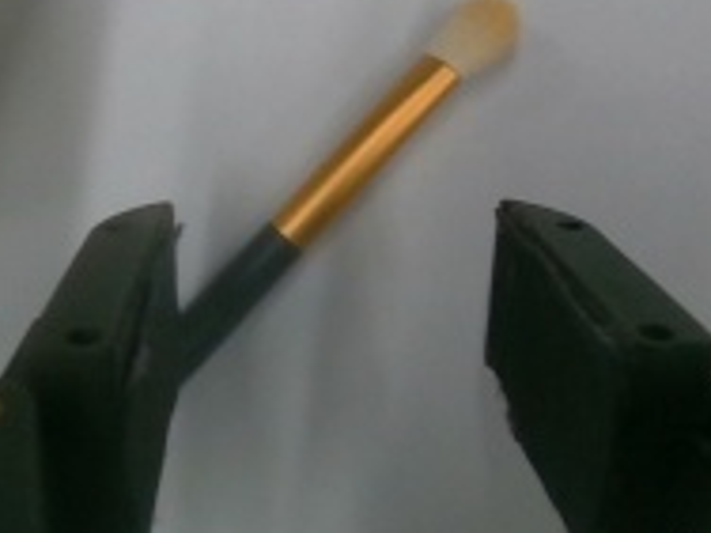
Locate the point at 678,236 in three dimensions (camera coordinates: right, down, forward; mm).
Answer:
(49, -5, 133)

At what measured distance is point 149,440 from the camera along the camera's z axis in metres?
0.082

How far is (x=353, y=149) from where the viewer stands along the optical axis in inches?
4.92

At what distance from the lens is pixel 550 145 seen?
13.1 cm

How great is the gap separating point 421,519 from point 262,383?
32mm

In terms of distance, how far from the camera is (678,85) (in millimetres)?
132

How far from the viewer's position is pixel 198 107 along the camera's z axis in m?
0.126

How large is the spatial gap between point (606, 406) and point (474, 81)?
2.66 inches

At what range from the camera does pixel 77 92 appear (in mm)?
124

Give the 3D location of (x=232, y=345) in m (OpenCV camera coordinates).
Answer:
(-0.020, 0.012, 0.128)

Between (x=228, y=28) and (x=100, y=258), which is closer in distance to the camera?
(x=100, y=258)

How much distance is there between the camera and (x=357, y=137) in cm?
12.5

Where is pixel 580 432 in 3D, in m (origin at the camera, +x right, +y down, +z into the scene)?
(0.021, 0.016, 0.082)

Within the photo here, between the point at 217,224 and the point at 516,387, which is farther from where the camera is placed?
the point at 217,224

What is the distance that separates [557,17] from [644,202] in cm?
3.2

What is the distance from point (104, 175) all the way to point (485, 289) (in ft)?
0.205

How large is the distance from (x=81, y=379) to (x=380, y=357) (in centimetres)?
6.7

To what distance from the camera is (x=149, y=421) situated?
8.2cm

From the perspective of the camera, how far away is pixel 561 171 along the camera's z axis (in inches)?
5.17

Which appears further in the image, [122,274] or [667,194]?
[667,194]

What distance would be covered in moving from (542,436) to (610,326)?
0.020m
